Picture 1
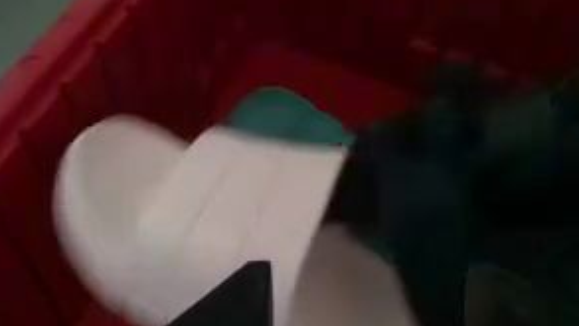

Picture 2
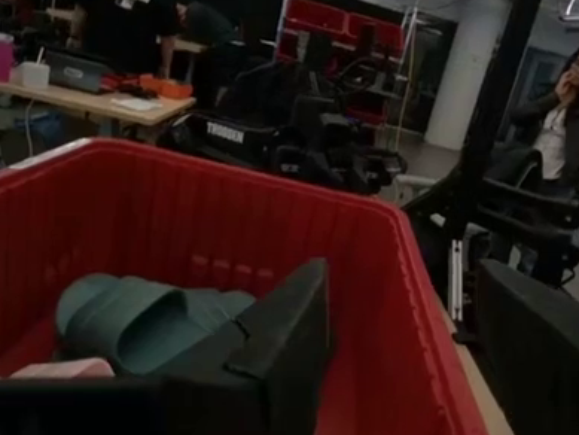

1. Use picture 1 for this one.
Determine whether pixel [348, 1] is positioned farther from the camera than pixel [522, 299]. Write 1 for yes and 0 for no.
1
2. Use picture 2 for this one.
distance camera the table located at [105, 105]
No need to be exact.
Close to 2.24 m.
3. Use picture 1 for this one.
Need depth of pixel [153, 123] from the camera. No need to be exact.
Its depth is about 0.44 m.
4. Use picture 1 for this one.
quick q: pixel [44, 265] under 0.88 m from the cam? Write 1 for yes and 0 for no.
1
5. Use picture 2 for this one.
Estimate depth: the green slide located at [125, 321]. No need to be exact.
About 0.53 m.
